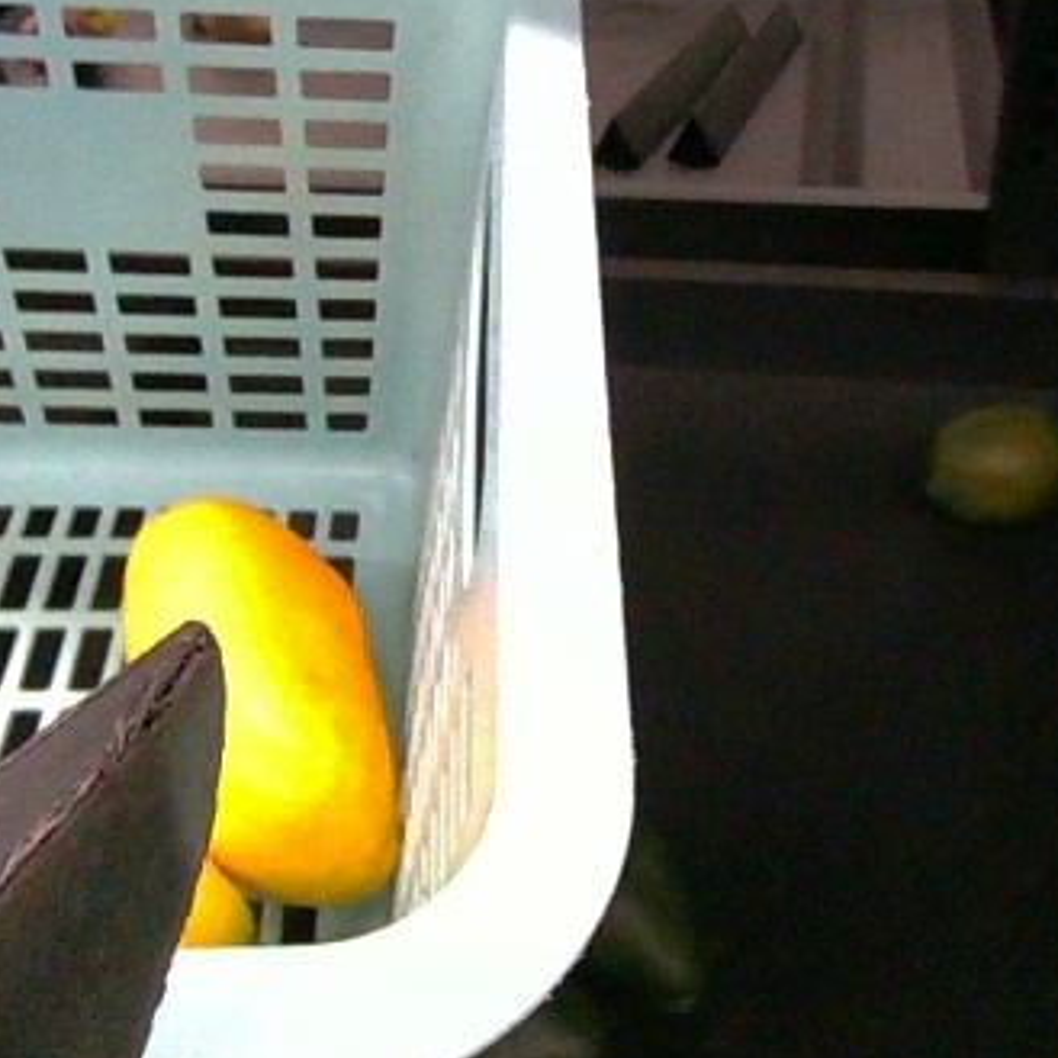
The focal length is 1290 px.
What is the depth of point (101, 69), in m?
0.344
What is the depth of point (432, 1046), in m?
0.127
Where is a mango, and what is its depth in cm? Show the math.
Pixel: (265, 702)
Edges: (218, 501), (300, 904)
Size in the image = sqrt((300 - 218)**2 + (904 - 501)**2) = 411 px
Actual size ~ 10.2 cm
Distance from the camera = focal length * actual size / size in the image = 1290 * 10.2 / 411 = 32.0 cm
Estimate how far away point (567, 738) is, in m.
0.158
